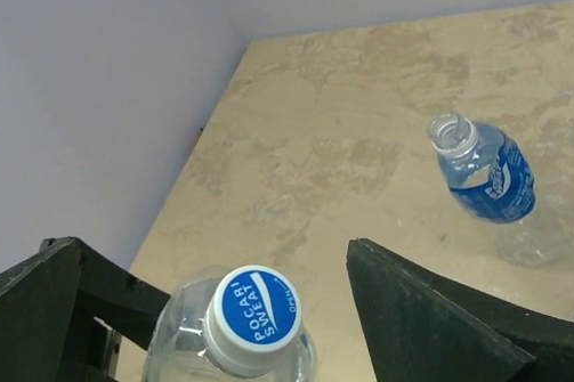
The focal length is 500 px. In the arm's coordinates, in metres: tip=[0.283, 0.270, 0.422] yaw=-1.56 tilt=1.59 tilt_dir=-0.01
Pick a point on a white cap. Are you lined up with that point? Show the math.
White cap: at (253, 315)
Where the gripper would land, going straight down: below the image
Offset right in the image: about -0.012 m
Offset up in the image: about 0.001 m
Image right, in the arm's axes = (cos(yaw), sin(yaw)) = (cos(-1.56), sin(-1.56)) = (0.011, -1.000)
Image up, in the arm's axes = (-sin(yaw), cos(yaw)) = (1.000, 0.011)
Move = offset right * image right + offset up * image up = -0.012 * (0.011, -1.000) + 0.001 * (1.000, 0.011) = (0.001, 0.012) m
Target = tip + move = (0.283, 0.270) + (0.001, 0.012) = (0.284, 0.282) m
Length of the move = sqrt(0.001^2 + 0.012^2) = 0.012 m
Lined up (within 0.02 m)? 0.012 < 0.02, so yes
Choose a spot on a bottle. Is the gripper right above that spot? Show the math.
Bottle: at (485, 169)
Where the gripper would land, going straight down: below the image
Offset right in the image: about 0.078 m
Offset up in the image: about 0.166 m
Image right, in the arm's axes = (cos(yaw), sin(yaw)) = (cos(-1.56), sin(-1.56)) = (0.011, -1.000)
Image up, in the arm's axes = (-sin(yaw), cos(yaw)) = (1.000, 0.011)
Move = offset right * image right + offset up * image up = 0.078 * (0.011, -1.000) + 0.166 * (1.000, 0.011) = (0.167, -0.076) m
Target = tip + move = (0.283, 0.270) + (0.167, -0.076) = (0.450, 0.194) m
Length of the move = sqrt(0.167^2 + (-0.076)^2) = 0.183 m
Lined up (within 0.02 m)? 0.183 >= 0.02, so no
